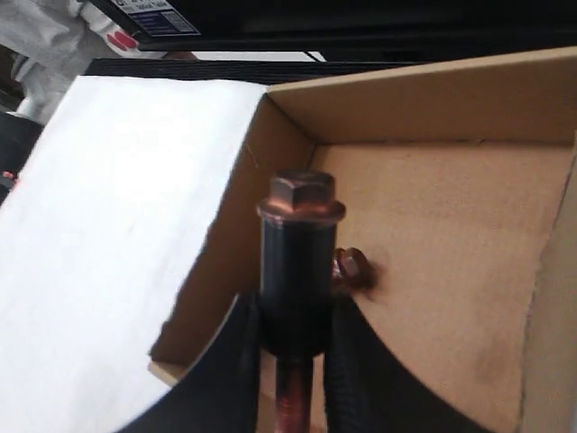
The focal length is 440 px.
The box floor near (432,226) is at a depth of 0.198 m.
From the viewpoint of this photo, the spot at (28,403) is 0.330 m away.
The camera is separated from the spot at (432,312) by 0.182 m.
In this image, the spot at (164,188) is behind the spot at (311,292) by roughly 0.248 m.
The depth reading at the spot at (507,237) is 0.177 m.
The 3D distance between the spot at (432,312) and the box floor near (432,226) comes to 0.038 m.
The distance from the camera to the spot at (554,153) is 0.182 m.
